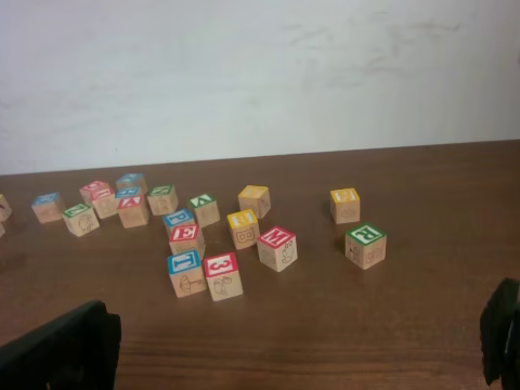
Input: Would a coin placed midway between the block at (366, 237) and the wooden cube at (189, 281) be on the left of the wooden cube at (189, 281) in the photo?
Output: no
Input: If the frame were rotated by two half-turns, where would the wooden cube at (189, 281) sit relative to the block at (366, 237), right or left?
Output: left
